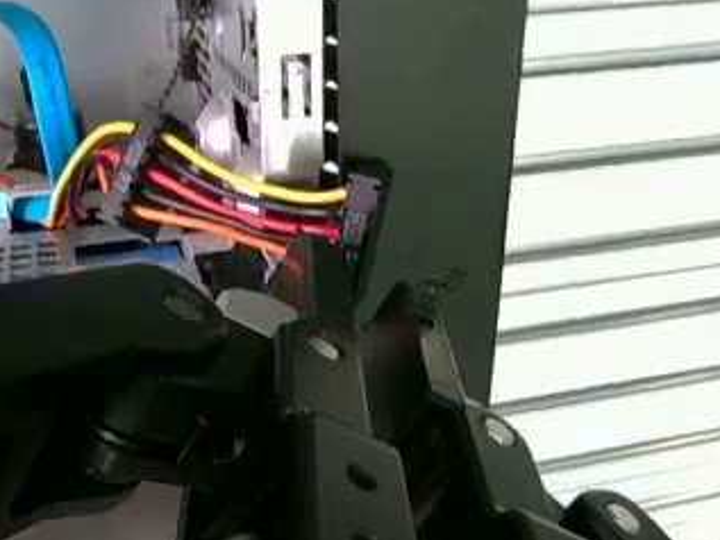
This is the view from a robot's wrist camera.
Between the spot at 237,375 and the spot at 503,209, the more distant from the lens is the spot at 503,209.
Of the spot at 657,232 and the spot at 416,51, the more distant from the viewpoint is the spot at 657,232.
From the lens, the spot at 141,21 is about 31.3 centimeters away.
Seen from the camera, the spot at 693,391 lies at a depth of 46.8 centimeters.
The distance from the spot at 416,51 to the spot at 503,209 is 3.7 centimeters.
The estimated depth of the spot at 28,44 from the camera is 18.8 centimeters.
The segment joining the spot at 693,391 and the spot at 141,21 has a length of 32.4 centimeters.
